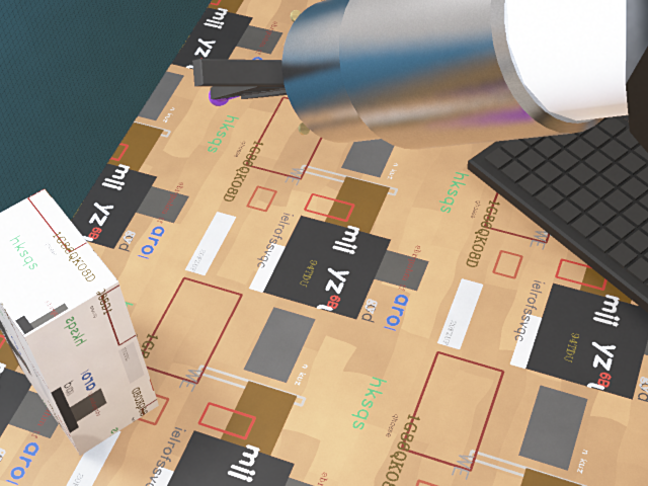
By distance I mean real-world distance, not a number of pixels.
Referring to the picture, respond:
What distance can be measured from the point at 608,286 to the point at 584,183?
0.092m

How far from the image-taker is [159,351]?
0.872 meters

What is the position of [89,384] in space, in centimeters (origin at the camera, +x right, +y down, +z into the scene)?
(-15.7, 9.5, 77.1)

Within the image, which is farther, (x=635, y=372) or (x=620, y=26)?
(x=635, y=372)

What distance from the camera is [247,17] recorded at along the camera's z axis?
1096 millimetres

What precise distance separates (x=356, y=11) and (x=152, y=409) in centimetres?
49.9

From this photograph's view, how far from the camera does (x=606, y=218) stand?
908 mm

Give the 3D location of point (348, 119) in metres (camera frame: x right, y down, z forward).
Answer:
(0.009, -0.046, 0.433)

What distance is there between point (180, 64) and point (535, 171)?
34.4cm

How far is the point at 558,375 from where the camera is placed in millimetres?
844

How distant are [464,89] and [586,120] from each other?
0.137 feet

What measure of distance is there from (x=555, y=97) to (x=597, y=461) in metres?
0.500

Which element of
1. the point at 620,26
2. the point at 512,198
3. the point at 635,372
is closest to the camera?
the point at 620,26

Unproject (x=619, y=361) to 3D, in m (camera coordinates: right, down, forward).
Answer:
(0.216, 0.087, 0.848)

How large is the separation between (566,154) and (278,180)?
0.783ft

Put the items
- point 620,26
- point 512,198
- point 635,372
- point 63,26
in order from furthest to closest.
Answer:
point 63,26 → point 512,198 → point 635,372 → point 620,26

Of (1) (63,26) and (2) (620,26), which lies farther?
(1) (63,26)

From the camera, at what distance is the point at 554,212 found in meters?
0.914

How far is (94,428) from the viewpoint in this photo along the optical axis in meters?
0.810

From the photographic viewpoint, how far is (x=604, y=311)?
2.872 ft

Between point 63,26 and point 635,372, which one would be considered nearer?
point 635,372

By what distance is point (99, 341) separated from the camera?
2.452ft

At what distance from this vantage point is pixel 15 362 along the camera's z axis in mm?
872
